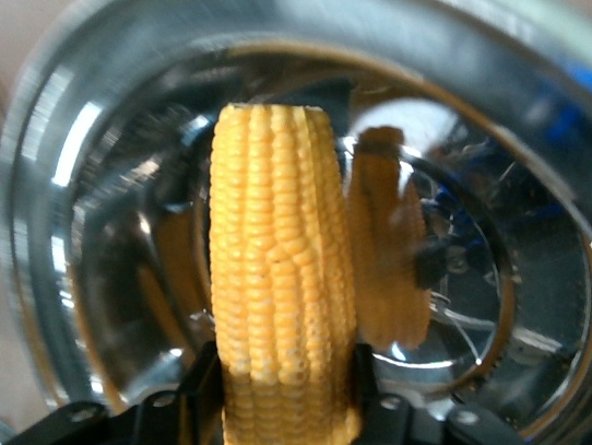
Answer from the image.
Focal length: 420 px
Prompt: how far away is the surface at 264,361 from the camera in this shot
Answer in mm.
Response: 134 mm

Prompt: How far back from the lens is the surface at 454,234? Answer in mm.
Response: 203 mm

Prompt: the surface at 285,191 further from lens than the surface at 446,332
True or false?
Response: false

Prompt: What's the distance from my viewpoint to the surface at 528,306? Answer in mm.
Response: 197 mm

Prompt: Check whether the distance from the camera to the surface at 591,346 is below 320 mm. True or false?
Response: true

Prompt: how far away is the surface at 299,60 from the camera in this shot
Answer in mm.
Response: 183 mm

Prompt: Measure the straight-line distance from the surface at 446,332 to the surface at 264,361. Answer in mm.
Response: 125 mm

